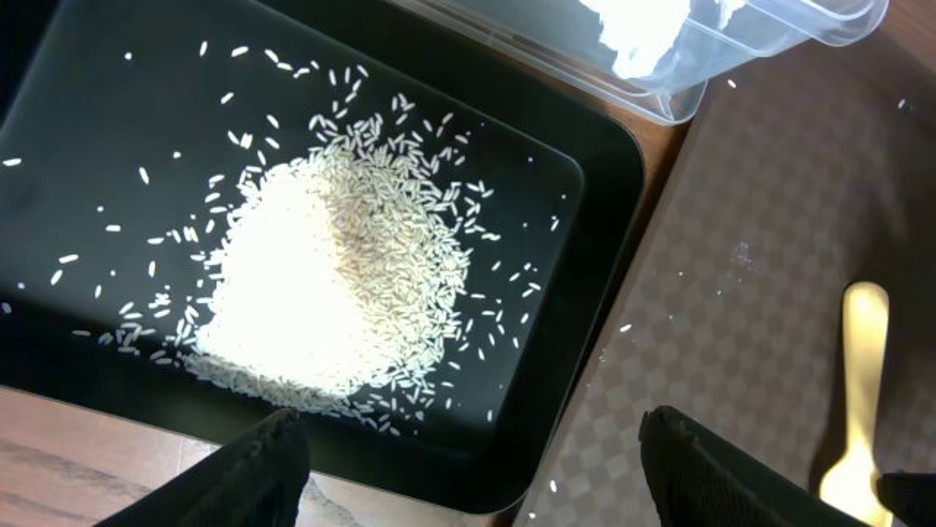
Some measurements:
I need the distance between the fingertips and the black tray near column 95, row 114. Reply in plain English.

Right now, the black tray near column 95, row 114 is 8.3 inches from the gripper tips.

